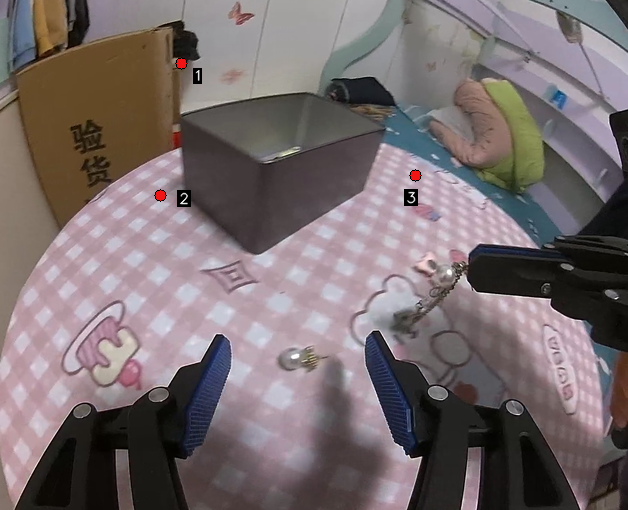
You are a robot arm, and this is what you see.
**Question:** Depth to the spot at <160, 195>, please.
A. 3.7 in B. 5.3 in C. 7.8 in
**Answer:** C

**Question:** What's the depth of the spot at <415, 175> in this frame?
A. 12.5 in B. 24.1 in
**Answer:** A

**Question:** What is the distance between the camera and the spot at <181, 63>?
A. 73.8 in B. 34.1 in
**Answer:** B

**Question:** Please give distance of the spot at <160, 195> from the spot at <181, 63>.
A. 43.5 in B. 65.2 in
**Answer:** A

